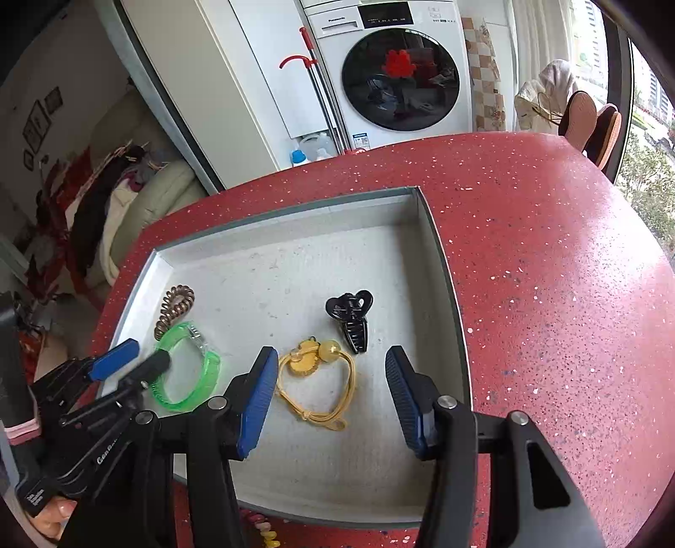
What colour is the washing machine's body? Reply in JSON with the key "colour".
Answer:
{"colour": "white"}
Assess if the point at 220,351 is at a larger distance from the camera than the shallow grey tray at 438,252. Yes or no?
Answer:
Yes.
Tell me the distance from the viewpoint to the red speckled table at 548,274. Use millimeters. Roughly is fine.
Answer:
Around 143 millimetres.
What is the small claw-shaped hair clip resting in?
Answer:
The hair clip is in the shallow tray.
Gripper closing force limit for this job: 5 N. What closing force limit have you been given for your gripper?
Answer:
5 N
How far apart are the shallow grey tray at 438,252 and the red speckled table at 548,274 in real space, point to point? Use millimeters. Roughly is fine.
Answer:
Around 101 millimetres.
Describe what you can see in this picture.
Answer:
My gripper is held over a shallow tray of hair ties, a green loop and a black hair clip, in a home with a washing machine in the background.
